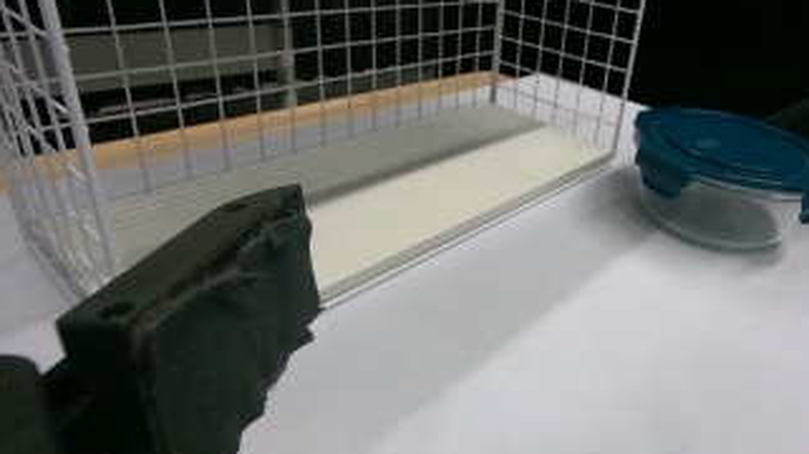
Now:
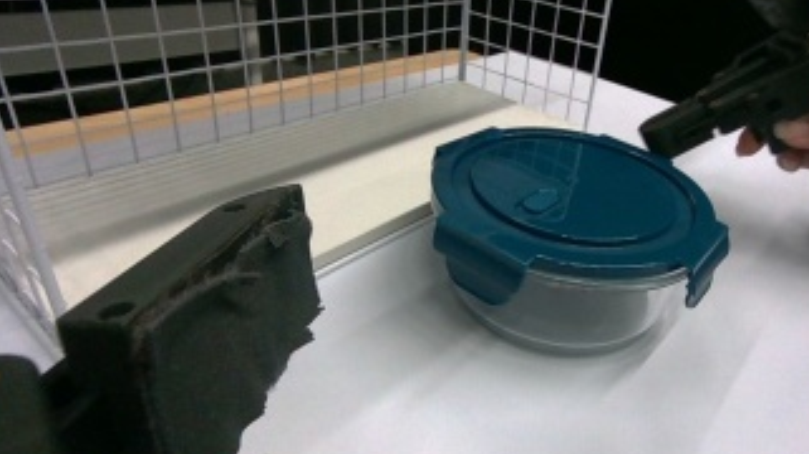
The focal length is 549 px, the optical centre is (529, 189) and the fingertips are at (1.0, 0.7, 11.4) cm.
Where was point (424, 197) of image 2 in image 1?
[460, 216]
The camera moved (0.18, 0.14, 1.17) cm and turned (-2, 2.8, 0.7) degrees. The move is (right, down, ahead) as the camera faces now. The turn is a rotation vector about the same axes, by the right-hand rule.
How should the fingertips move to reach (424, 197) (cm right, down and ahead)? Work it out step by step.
Same point in image 1: (460, 216)
Lens distortion: small
Without the rotation = (460, 216) rotated by (2, -2.8, -0.7) degrees = (433, 198)
Parallax in x = 433 − 424 = 9 px, too small to triangulate
Depth ≈ 36.1 cm
Right of the camera = (x − centre x) × depth / focal length = (424 − 529) × 36.1 / 549 = -6.9 cm
Down from the camera = (y − centre y) × depth / focal length = (197 − 189) × 36.1 / 549 = 0.5 cm
Offset = (right, down, depth) − fingertips = (-6.9, 0.5, 36.1) − (1.0, 0.7, 11.4) = (-7.9, -0.2, 24.7) cm
Would closing now pinch that exact spot? no
